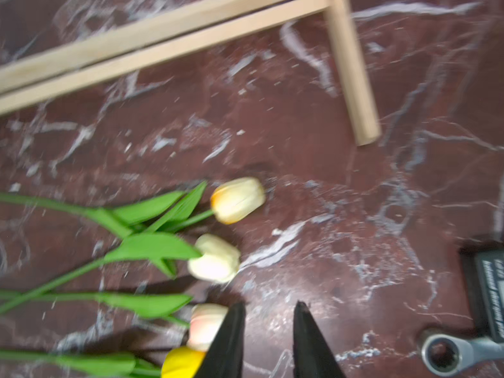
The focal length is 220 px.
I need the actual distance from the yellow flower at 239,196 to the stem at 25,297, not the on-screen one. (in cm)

Around 26.8 cm.

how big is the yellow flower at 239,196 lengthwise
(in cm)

Around 4.6 cm.

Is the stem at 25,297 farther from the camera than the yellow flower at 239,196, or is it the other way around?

The stem.

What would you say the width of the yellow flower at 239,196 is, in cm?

Around 3.1 cm.

